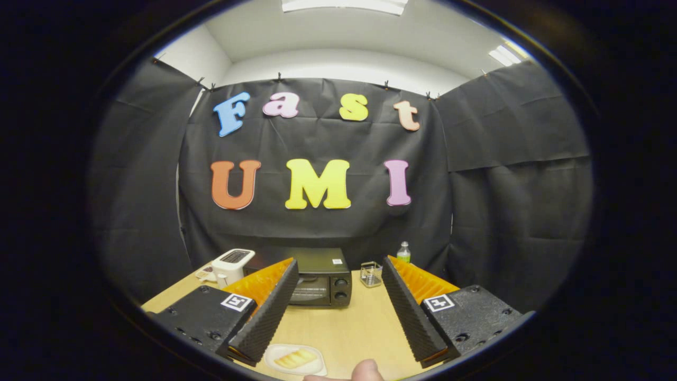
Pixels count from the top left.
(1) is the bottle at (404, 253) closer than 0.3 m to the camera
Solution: No
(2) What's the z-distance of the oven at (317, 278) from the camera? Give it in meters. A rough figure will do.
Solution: 0.44 m
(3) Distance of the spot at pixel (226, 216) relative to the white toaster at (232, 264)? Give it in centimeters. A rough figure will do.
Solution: 43 cm
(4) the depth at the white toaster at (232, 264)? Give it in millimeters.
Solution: 468 mm
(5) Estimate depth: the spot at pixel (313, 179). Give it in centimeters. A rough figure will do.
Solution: 92 cm
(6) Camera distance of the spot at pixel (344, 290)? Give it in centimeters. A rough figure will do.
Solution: 44 cm
